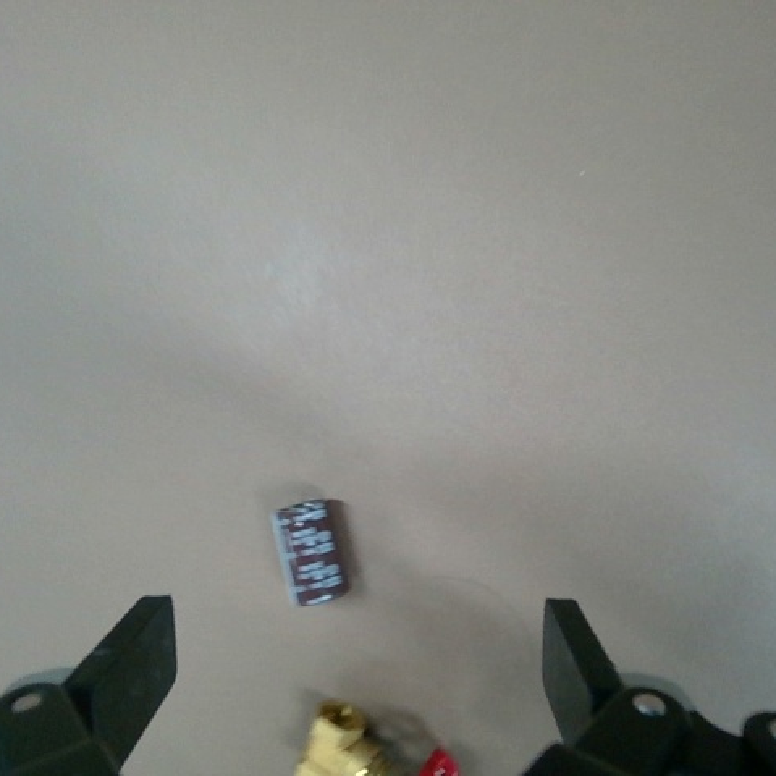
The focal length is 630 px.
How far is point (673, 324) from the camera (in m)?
0.30
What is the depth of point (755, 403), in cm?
29.4
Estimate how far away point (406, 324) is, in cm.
31.7
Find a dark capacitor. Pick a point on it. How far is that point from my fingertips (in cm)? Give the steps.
Where the fingertips would meet: at (358, 631), depth ≈ 16.4 cm
Dark capacitor: at (307, 552), depth ≈ 29.7 cm
Ahead = object depth - fingertip depth = 29.7 - 16.4 = 13.3 cm
Right of the fingertips ≈ -3.2 cm
Down from the fingertips ≈ 1.2 cm
Total distance = √(ahead² + right² + down²) = √(13.3² + (-3.2)² + 1.2²) = 13.7 cm
